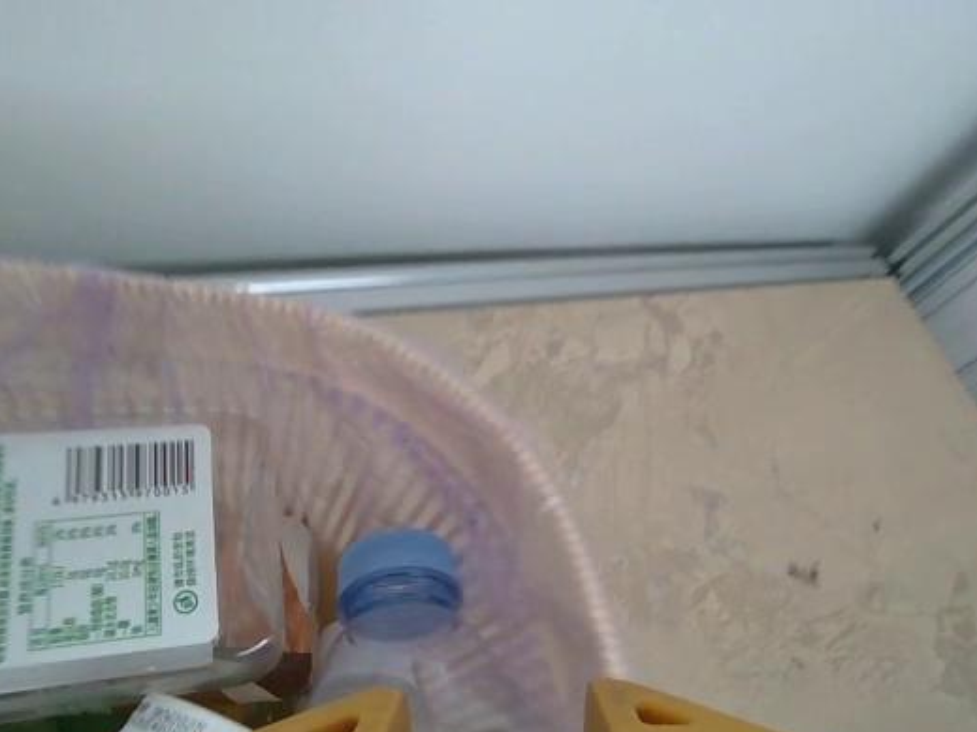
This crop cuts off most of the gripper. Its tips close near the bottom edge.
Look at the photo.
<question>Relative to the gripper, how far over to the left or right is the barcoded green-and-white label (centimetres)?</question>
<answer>left by 9.1 centimeters</answer>
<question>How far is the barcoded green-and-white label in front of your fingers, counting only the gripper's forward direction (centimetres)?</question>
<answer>5.4 centimeters</answer>
